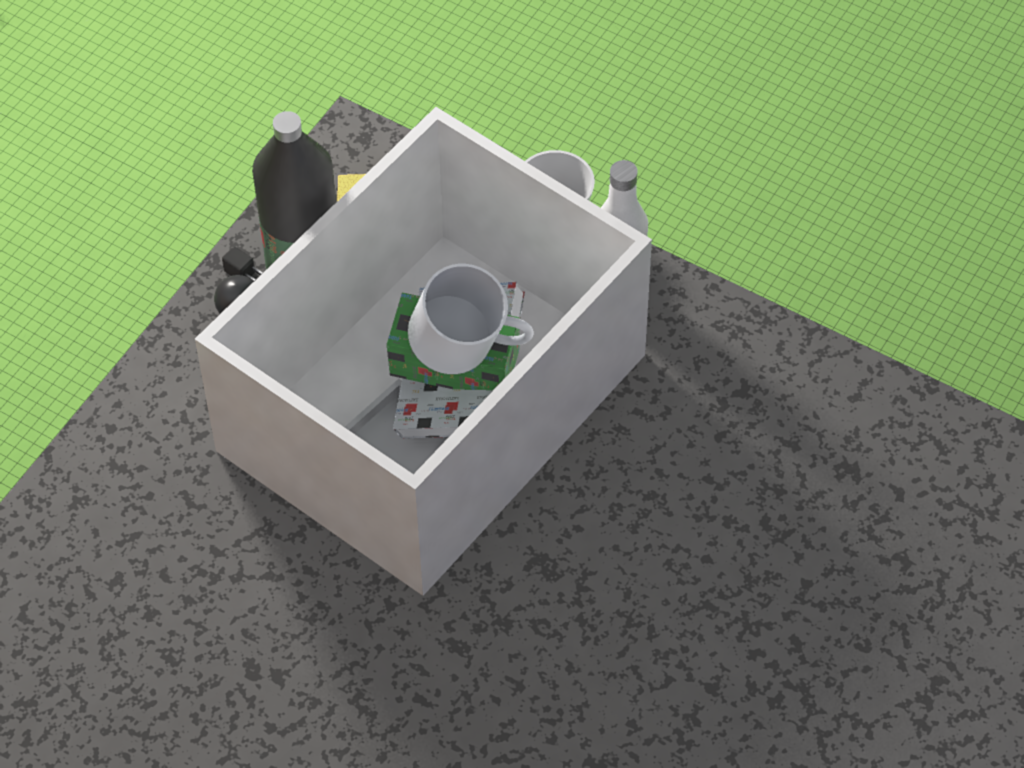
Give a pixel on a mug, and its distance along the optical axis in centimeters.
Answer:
[461,319], 287.0 centimeters

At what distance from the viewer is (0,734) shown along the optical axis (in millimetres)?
2770

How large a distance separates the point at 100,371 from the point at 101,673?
4.435 ft

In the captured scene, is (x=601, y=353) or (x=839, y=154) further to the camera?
(x=839, y=154)

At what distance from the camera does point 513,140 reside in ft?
14.28

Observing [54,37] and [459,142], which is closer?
[459,142]

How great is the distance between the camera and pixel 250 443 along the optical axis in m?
2.88

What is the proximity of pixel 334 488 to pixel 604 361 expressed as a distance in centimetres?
34.2

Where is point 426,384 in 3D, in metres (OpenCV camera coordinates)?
(-0.095, 0.001, 2.951)

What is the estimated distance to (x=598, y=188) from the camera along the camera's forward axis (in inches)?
169.17

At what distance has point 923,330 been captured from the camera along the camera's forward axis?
413.5cm

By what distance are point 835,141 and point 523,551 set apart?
165.4 centimetres

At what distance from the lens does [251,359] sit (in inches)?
113.58

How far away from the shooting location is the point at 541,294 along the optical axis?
10.055ft

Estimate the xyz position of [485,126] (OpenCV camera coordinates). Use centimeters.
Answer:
(-4.4, -42.5, 437.1)

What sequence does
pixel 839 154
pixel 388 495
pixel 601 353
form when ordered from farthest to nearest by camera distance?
pixel 839 154, pixel 601 353, pixel 388 495

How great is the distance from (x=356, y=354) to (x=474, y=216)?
208 millimetres

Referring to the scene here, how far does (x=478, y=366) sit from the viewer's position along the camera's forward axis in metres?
2.87
